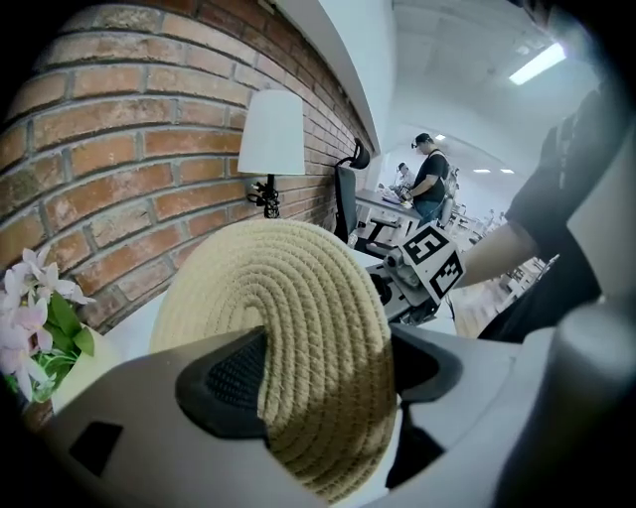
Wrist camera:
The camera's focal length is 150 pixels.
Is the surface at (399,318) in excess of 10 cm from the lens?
yes

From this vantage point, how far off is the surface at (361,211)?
274.9 cm

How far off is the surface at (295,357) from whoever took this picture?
7.1 cm

